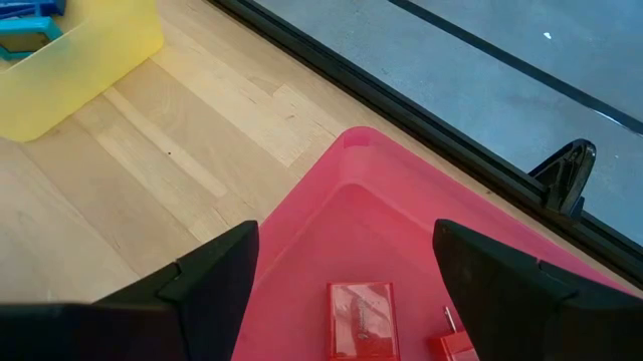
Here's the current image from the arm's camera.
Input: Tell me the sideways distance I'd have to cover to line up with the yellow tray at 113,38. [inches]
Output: Left: 7.7in.
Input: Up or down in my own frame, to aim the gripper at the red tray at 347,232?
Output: Down.
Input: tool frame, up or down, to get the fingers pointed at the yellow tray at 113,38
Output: Up.
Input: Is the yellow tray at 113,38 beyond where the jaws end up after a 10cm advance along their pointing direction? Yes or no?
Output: Yes.
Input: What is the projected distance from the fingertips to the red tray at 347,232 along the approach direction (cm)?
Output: 13.6cm.
